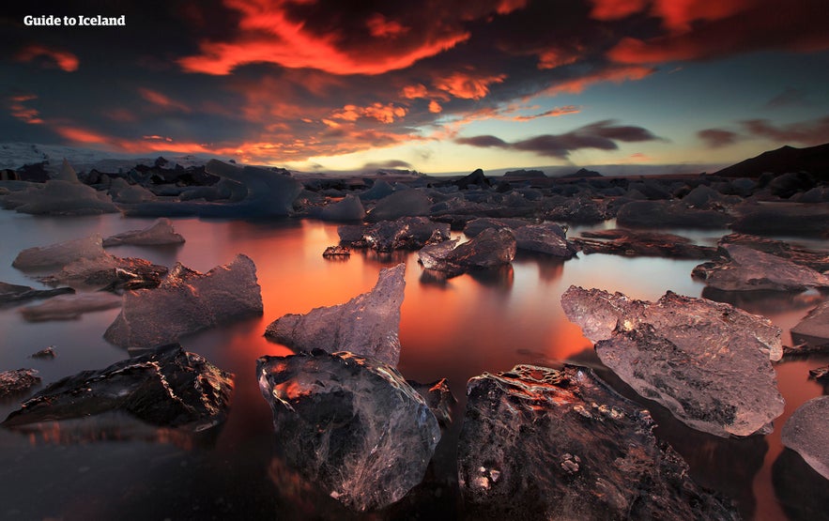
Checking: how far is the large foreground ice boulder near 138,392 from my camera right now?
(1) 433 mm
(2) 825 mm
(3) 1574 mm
(3)
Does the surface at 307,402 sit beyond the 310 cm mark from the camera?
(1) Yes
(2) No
(2)
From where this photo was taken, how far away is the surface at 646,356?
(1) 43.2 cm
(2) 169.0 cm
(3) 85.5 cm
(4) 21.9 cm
(2)
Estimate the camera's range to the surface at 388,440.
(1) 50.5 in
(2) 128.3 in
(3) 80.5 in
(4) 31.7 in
(1)
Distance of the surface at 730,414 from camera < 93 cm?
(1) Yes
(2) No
(2)
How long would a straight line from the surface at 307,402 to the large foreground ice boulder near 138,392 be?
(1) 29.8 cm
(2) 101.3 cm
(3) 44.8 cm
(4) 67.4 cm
(4)
